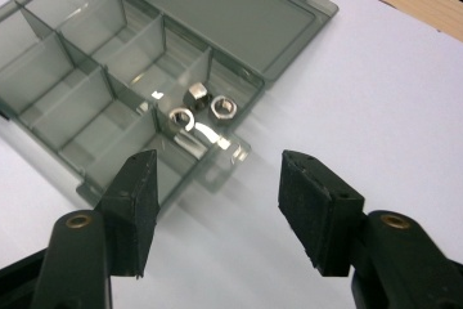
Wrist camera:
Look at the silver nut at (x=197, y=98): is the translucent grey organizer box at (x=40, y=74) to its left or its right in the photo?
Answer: left
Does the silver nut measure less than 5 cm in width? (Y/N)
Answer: Y
